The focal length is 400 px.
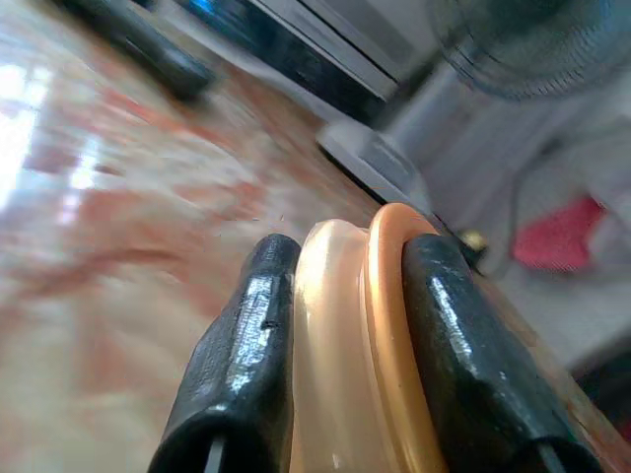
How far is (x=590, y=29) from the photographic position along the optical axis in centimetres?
50.3

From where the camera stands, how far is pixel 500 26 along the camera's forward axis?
56.4cm

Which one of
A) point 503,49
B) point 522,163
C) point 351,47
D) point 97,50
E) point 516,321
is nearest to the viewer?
point 97,50

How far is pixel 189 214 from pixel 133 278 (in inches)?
3.34

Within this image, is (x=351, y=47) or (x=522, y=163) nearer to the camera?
(x=522, y=163)

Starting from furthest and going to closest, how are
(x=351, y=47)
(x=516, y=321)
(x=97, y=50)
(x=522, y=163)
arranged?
(x=351, y=47), (x=522, y=163), (x=516, y=321), (x=97, y=50)

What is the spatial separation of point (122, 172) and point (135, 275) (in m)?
0.09

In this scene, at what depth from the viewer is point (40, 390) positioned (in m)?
0.15

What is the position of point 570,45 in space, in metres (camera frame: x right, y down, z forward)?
(0.333, -0.252, 0.529)

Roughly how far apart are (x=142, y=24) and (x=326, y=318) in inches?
18.13

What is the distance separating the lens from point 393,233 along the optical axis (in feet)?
0.32

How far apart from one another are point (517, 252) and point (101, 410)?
784mm

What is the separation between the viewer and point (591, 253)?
0.70m

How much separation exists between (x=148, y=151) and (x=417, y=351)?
0.985 feet

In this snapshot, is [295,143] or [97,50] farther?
[295,143]

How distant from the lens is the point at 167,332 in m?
0.20

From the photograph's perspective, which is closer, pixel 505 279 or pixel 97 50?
pixel 97 50

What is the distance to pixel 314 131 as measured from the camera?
2.370 feet

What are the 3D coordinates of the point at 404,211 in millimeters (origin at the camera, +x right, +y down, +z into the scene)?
(23, -7, 108)

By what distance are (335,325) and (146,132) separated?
315 millimetres

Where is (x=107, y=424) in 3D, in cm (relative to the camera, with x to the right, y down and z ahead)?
(-8.1, 7.2, 15.3)

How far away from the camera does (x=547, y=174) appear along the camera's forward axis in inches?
32.66

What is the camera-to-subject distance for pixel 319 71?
885 millimetres
